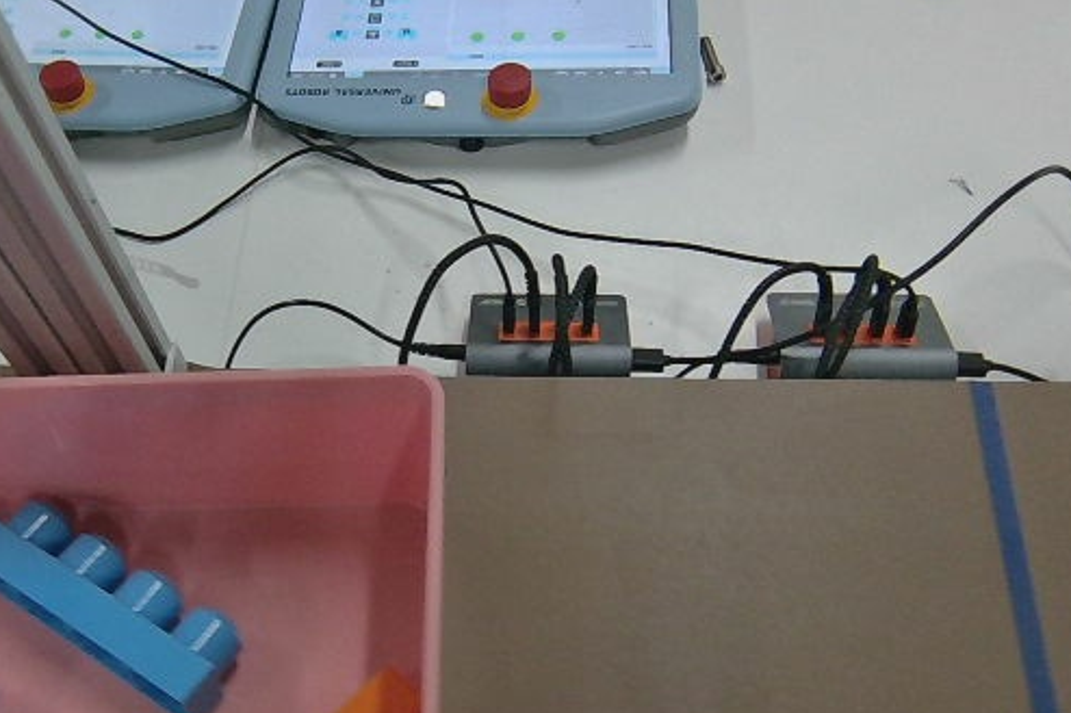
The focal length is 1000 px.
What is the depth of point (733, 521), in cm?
43.4
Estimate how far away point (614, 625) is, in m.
0.41
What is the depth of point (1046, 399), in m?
0.45
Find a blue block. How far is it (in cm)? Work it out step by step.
Position in the image: (55, 575)
Endpoints: (73, 642), (125, 569)
Span in pixels = √((125 − 73)² + (642 − 569)²) = 90 px
Physical span ≈ 3.7 cm
Distance = focal length × physical span ÷ span in pixels = 1000 × 3.7 ÷ 90 = 41.1 cm
